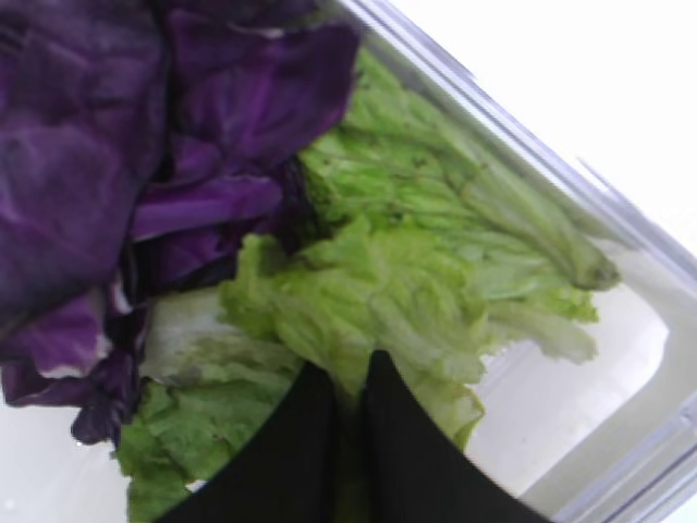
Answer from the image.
Pick the nearer of the light-green lettuce at (x=403, y=283) and the surface at (x=502, y=372). Answer in a sentence.
The closer one is the light-green lettuce at (x=403, y=283).
what depth is the surface at (x=420, y=356) at
Use centimetres. A rough figure will do. Tell me briefly.
Somewhere near 10 cm.
what depth is the surface at (x=540, y=360) at
Use centimetres. A rough figure will do. Answer in a sentence.
The surface at (x=540, y=360) sits about 14 cm away.
which is nearer, the surface at (x=482, y=132) or the surface at (x=585, y=463)
Tell me briefly.
Going with the surface at (x=482, y=132).
